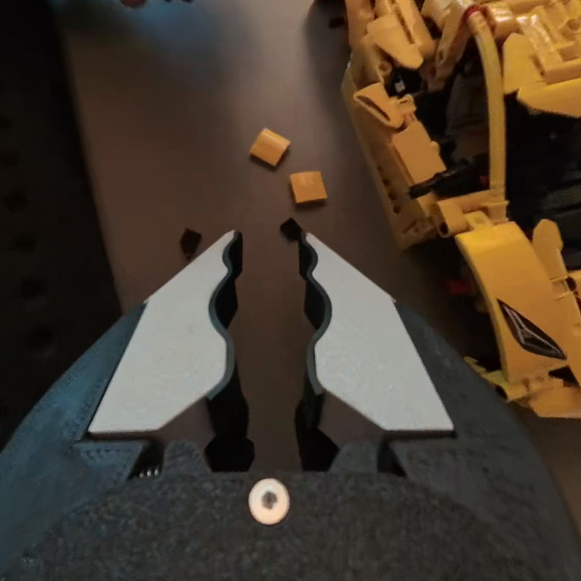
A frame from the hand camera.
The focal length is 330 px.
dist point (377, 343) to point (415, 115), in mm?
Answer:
roughly 120 millimetres
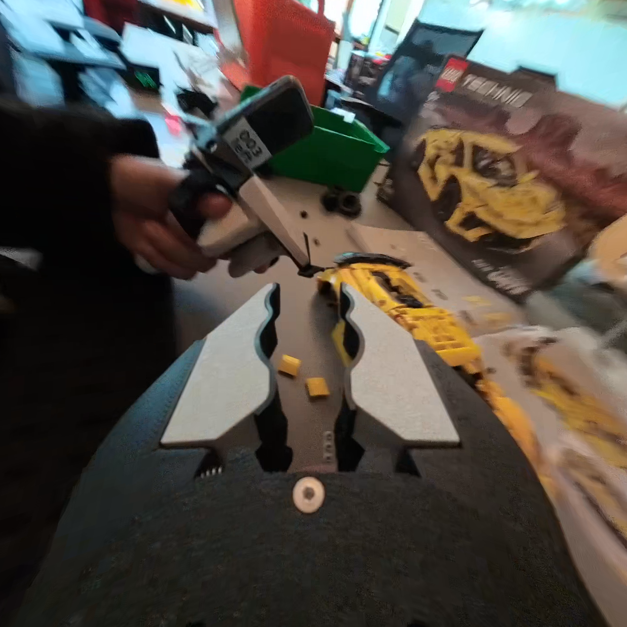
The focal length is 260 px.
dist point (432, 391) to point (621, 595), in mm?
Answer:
roughly 295 millimetres
